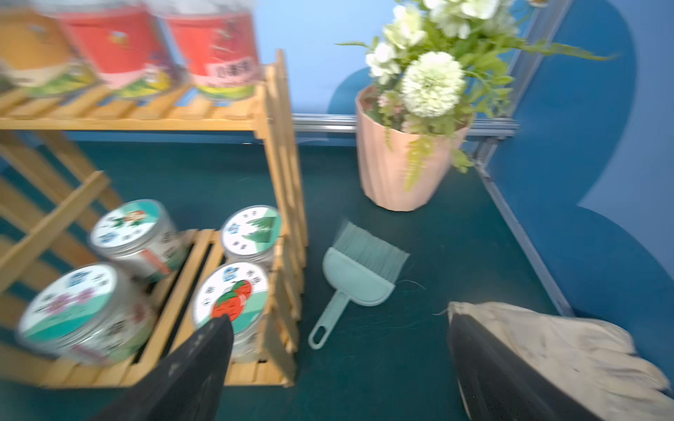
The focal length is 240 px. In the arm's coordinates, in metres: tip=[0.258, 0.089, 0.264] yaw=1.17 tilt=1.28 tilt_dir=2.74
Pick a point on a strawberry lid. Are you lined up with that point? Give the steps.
Strawberry lid: pixel (232, 298)
Spot straight below the gripper: (334, 420)
Error right in the picture ≈ -0.115 m
Error up in the picture ≈ 0.083 m
Picture right, in the arm's axes = (cos(yaw), sin(yaw)) = (cos(1.17), sin(1.17)) = (0.390, 0.921)
Picture up, in the arm's axes = (-sin(yaw), cos(yaw)) = (-0.921, 0.390)
Move = error right * picture right + error up * picture up = -0.115 * (0.390, 0.921) + 0.083 * (-0.921, 0.390) = (-0.121, -0.074) m
Goal = tip + move = (0.258, 0.089) + (-0.121, -0.074) = (0.137, 0.015) m
Distance to move = sqrt((-0.121)^2 + (-0.074)^2) = 0.142 m
Lined up (within 0.02 m)? 0.142 >= 0.02, so no
